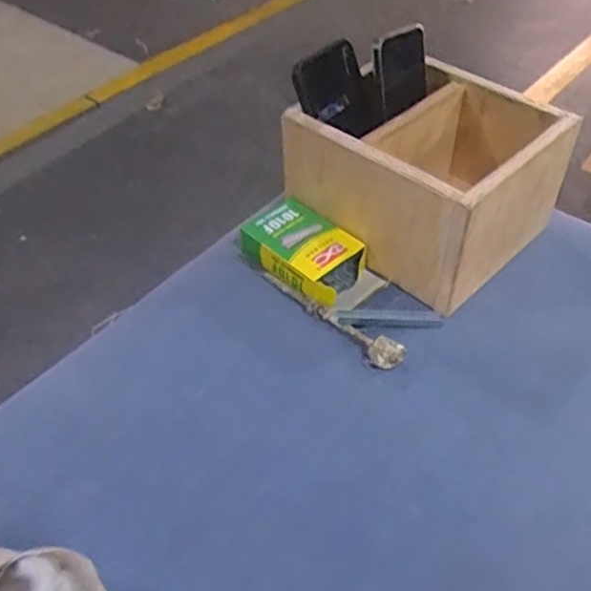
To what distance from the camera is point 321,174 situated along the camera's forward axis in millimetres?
606

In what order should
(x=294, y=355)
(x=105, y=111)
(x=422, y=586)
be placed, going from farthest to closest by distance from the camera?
(x=105, y=111)
(x=294, y=355)
(x=422, y=586)

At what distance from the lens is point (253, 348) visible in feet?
1.878

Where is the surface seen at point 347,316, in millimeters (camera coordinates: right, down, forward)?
(47, 19, 578)

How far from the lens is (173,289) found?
62.3 centimetres

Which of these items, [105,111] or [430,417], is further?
[105,111]

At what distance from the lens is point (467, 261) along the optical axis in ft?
1.818

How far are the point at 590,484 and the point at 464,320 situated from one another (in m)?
0.176

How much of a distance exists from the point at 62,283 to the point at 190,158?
542mm

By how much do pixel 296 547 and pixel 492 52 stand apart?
2206mm

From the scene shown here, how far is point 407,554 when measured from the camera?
0.439m

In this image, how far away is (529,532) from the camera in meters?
0.453

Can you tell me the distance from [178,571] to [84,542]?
7.5cm

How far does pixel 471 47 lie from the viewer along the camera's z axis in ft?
7.524

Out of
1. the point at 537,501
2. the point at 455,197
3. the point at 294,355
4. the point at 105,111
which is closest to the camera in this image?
the point at 537,501

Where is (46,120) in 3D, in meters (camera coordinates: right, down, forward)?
(-0.701, -0.491, 1.792)

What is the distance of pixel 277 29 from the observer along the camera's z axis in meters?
1.890

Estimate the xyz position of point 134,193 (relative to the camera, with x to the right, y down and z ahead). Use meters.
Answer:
(-0.479, -0.303, 1.893)

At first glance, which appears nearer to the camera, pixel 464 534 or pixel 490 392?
pixel 464 534

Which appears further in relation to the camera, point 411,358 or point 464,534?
point 411,358

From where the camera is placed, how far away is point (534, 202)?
23.82 inches

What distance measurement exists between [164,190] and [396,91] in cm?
140.3

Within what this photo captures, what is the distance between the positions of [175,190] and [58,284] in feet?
1.482
